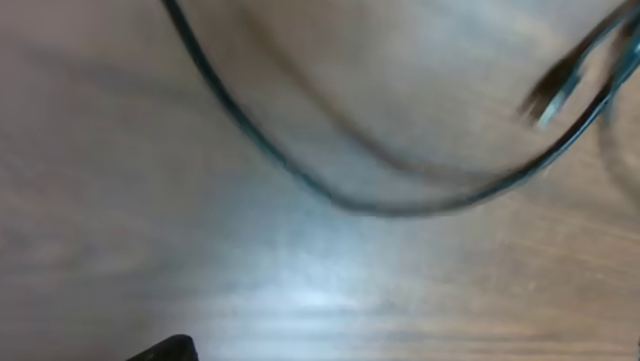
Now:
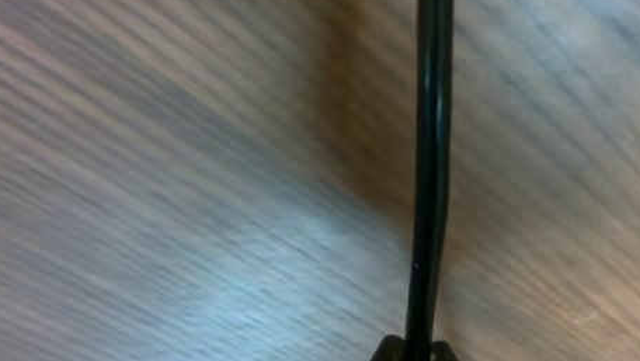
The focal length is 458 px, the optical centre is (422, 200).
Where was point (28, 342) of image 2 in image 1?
[141, 237]
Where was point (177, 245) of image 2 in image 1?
[188, 159]
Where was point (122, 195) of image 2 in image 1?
[153, 143]
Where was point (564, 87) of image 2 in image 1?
[336, 7]
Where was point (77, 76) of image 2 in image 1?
[110, 90]
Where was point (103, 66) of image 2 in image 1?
[119, 81]
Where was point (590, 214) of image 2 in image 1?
[386, 68]
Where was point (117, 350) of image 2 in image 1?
[183, 228]
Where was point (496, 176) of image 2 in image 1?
[326, 66]
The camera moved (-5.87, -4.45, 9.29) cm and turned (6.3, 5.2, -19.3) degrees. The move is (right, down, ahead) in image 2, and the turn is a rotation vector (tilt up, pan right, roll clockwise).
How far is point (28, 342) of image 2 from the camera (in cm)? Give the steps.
Same point in image 1: (141, 237)
Lens distortion: small
With the camera's turn undone = (141, 237) rotated by (-6.3, -5.2, 19.3) degrees = (75, 182)
Parallax in y = 182 - 342 = -160 px
Pixels from centre = 182 - 200 = -18 px
Depth = (focal length · move down - pixels from centre · move ahead) / parallax = (458 · (-4.45) - (-18) · 9.29) / (-160) = (-2038.1 - (-167.22)) / (-160) = -1870.88 / (-160) = 11.7 cm
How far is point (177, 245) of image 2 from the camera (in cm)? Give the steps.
Same point in image 1: (188, 159)
Lens distortion: small
With the camera's turn undone = (188, 159) rotated by (-6.3, -5.2, 19.3) degrees = (157, 123)
Parallax in y = 123 - 245 = -122 px
Pixels from centre = 123 - 200 = -77 px
Depth = (focal length · move down - pixels from centre · move ahead) / parallax = (458 · (-4.45) - (-77) · 9.29) / (-122) = (-2038.1 - (-715.33)) / (-122) = -1322.77 / (-122) = 10.8 cm
